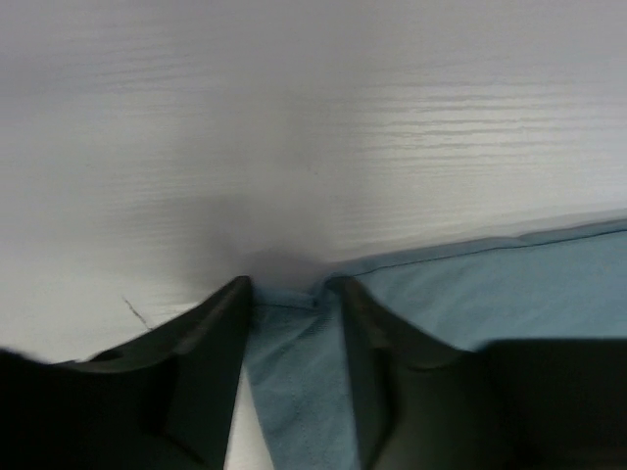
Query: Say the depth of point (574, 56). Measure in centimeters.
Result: 13.8
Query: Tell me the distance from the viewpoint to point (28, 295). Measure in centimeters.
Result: 14.0
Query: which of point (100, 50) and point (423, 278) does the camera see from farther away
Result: point (423, 278)
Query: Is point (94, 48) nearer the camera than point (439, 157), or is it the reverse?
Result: point (94, 48)
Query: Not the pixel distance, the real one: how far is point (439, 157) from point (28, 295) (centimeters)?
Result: 16.1
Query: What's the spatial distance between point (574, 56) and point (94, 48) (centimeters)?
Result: 16.5
